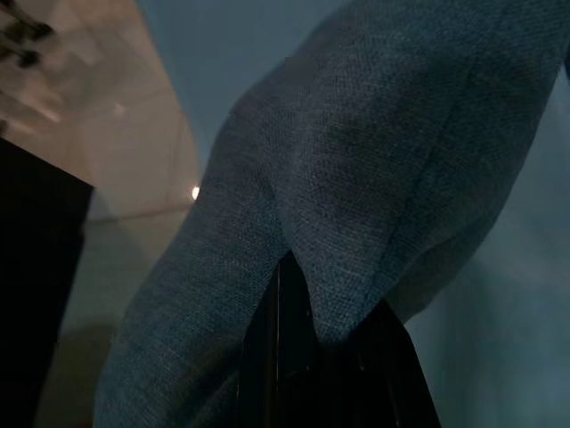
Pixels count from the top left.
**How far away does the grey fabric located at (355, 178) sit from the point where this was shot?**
7.5 cm

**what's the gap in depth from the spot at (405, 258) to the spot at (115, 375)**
4.1 cm

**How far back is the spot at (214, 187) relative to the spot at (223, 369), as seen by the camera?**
2.7 cm

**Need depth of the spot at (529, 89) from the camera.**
8.6 cm

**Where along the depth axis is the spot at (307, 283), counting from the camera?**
7.5 cm

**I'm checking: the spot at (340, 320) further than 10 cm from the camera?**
no

